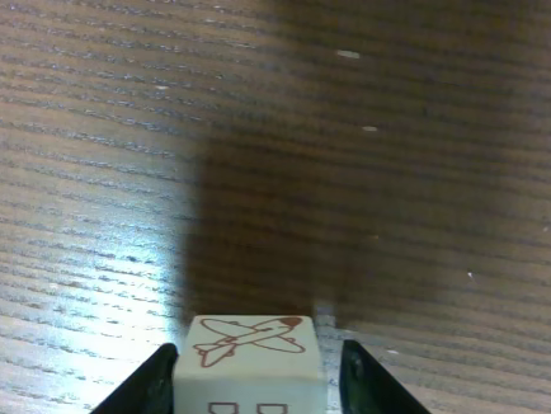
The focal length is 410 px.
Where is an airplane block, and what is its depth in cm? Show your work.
Pixel: (249, 381)
Edge pixels: (174, 386), (326, 386)
Size in the image = 326 - 174 = 152 px
Physical size ~ 3.0 cm
Distance = focal length * physical size / size in the image = 410 * 3.0 / 152 = 8.1 cm
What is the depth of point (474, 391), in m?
0.11
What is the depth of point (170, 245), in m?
0.10
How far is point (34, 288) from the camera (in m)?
0.11
